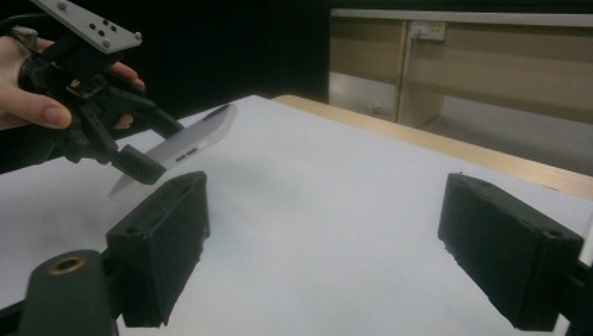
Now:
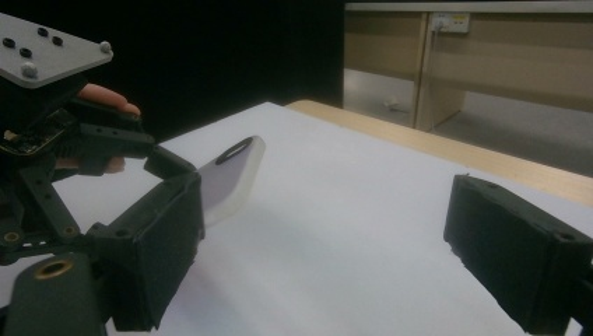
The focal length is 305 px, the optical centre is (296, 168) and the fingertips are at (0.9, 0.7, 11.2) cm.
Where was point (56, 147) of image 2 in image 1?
[96, 98]
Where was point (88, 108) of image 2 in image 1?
[113, 77]
